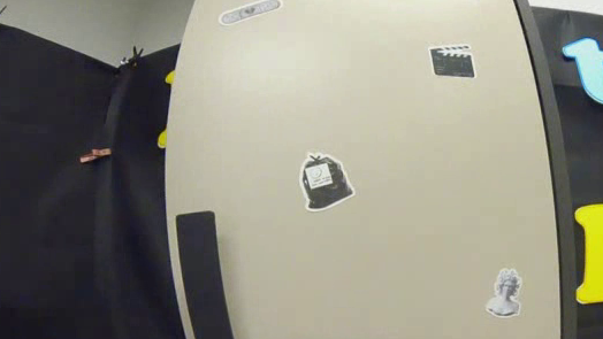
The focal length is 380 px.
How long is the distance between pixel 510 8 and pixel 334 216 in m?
0.328

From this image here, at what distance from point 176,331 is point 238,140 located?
80.1 centimetres

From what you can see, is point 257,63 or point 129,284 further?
point 129,284

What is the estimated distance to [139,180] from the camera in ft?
3.338

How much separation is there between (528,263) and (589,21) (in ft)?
3.483

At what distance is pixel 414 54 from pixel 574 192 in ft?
2.360

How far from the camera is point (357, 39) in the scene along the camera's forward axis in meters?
0.320

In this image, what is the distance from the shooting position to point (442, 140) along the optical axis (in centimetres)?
29.8

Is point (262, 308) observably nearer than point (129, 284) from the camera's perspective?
Yes

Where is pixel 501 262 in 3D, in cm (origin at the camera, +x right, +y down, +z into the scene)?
(17.0, 8.8, 27.3)

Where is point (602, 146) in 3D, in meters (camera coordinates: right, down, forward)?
(0.748, -0.116, 0.724)

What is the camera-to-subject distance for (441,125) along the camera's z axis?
0.301m

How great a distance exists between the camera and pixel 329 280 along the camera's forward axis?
0.271 meters

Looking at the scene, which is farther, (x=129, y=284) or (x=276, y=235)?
(x=129, y=284)

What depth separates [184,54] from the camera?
312 millimetres

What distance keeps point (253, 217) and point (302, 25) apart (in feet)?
0.646

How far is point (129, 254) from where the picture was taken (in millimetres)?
943

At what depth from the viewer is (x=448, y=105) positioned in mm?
306

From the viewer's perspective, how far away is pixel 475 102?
1.007 ft

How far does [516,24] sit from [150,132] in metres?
1.006

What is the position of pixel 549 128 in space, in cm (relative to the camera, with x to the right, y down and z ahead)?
(23.2, -5.9, 30.1)
